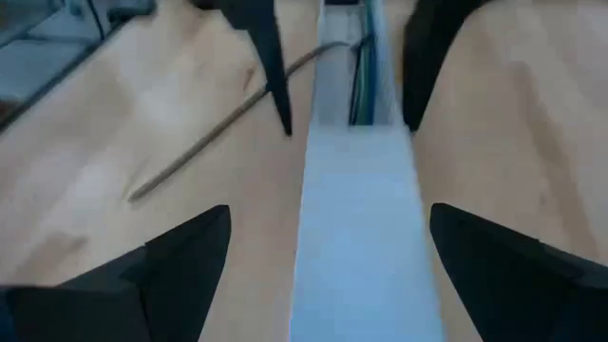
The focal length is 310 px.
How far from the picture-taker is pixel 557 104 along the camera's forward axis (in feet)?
0.767

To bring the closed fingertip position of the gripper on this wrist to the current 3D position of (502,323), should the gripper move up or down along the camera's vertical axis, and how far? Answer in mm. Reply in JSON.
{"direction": "down", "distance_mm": 18}

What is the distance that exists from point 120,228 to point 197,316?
0.437ft

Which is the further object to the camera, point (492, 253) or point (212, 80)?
point (212, 80)

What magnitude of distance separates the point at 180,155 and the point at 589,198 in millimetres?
264

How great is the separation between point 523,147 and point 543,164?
17 millimetres

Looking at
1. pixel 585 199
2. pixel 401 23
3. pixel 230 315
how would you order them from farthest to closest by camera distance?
pixel 401 23, pixel 585 199, pixel 230 315

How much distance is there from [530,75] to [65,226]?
364 millimetres

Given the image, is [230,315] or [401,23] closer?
[230,315]

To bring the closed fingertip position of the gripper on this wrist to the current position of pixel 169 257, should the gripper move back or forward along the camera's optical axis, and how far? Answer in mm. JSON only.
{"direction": "back", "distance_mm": 39}

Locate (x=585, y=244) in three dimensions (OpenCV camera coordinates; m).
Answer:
(0.151, 0.039, 0.164)

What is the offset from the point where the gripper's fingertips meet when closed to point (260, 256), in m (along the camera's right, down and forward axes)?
(-0.034, 0.028, 0.062)

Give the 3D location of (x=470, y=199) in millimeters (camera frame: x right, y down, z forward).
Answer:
(101, 17, 186)

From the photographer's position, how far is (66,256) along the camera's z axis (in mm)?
177

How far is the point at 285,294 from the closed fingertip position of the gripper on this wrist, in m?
0.068

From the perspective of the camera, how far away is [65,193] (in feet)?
0.679

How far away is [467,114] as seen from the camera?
9.16 inches

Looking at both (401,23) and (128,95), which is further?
(401,23)

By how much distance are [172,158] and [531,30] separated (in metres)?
0.353

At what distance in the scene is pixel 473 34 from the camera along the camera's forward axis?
0.996 feet

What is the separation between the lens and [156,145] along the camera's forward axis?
23.0 cm

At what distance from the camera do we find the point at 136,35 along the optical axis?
13.50 inches

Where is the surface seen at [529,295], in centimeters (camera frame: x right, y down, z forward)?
(4.8, 2.7, 6.6)

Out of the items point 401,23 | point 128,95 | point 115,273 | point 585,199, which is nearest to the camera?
point 115,273

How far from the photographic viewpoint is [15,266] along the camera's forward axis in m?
0.175

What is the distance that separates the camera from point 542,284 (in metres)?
0.062
